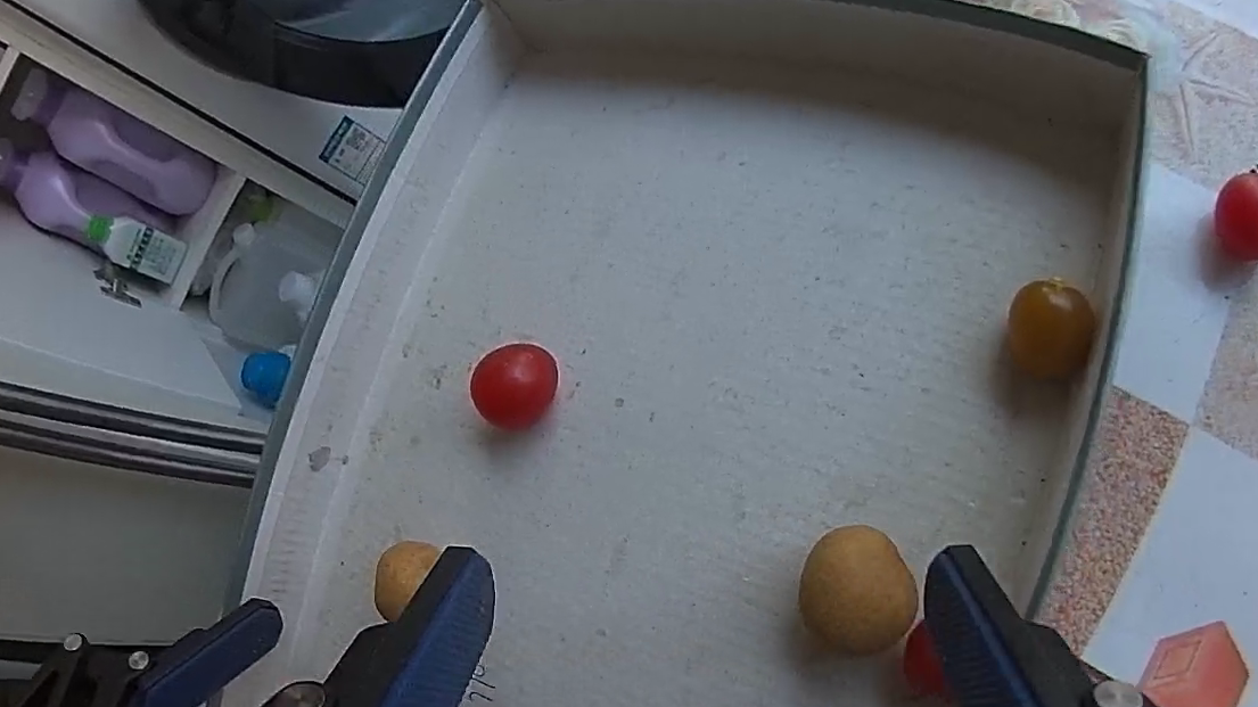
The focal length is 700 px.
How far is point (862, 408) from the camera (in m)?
0.16
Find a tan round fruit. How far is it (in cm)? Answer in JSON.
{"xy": [860, 598], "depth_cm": 13.4}
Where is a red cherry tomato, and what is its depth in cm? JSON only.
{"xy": [518, 377], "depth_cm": 17.6}
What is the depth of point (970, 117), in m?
0.17
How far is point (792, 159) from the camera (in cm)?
18.5
